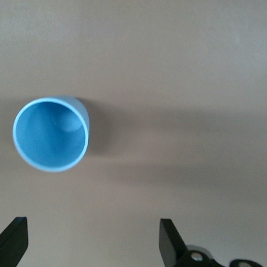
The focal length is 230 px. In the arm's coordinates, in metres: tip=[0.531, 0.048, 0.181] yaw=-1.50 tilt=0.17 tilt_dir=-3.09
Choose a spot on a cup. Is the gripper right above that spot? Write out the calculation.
Cup: pixel (51, 135)
Spot straight below the gripper: (102, 146)
Offset right in the picture: about -0.070 m
Offset up in the picture: about 0.023 m
Picture right, in the arm's axes = (cos(yaw), sin(yaw)) = (cos(-1.50), sin(-1.50)) = (0.071, -0.997)
Picture up, in the arm's axes = (-sin(yaw), cos(yaw)) = (0.997, 0.071)
Move = offset right * picture right + offset up * picture up = -0.070 * (0.071, -0.997) + 0.023 * (0.997, 0.071) = (0.018, 0.071) m
New position = tip + move = (0.531, 0.048) + (0.018, 0.071) = (0.549, 0.119) m
Distance to move = sqrt(0.018^2 + 0.071^2) = 0.073 m
Lined up (within 0.02 m)? 0.073 >= 0.02, so no
